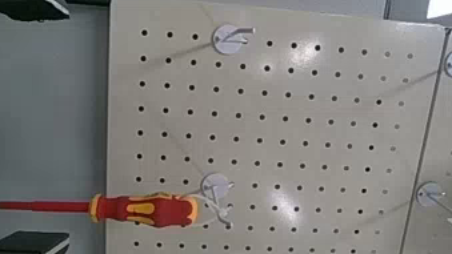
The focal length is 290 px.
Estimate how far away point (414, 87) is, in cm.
35.6
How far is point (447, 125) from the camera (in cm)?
36.8
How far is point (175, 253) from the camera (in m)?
0.376
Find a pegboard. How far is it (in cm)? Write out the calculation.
Position in the image: (295, 115)
Edges: (108, 140), (416, 164)
Size in pixels = sqrt((416 - 108)**2 + (164 - 140)**2) = 309 px
True size ~ 39.3 cm
Depth = focal length * true size / size in pixels = 290 * 39.3 / 309 = 36.9 cm
